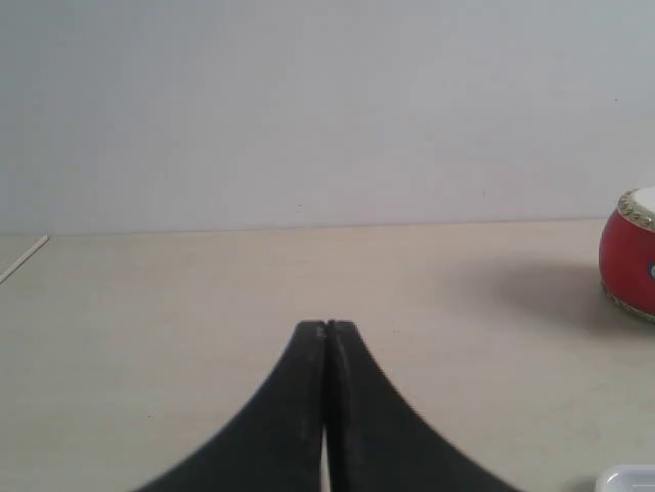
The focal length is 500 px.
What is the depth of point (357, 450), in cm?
6.8
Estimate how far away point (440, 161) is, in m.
0.667
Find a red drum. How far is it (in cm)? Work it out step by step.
Pixel: (626, 258)
Edges: (627, 193), (627, 310)
Span in the image = 310 - 193 = 117 px
Actual span ≈ 11.4 cm
Distance from the camera = focal length · actual span / span in the image = 500 · 11.4 / 117 = 48.7 cm
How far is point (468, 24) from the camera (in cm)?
59.1
